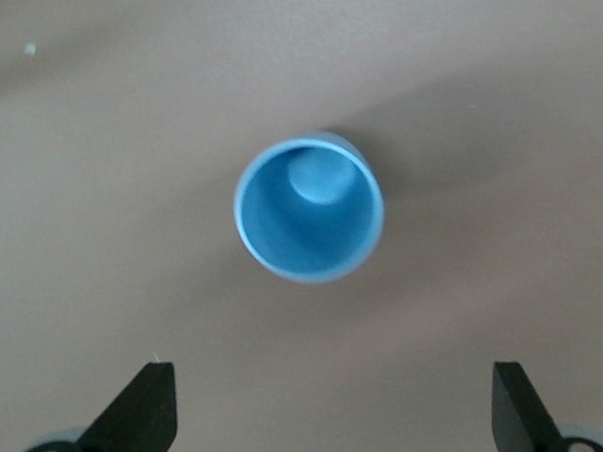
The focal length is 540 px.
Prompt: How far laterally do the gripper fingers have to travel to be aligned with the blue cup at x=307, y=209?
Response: Left: 3.6cm.

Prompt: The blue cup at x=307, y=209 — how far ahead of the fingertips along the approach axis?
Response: 23.5cm.

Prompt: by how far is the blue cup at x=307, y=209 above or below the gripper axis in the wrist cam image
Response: Up: 1.3cm.

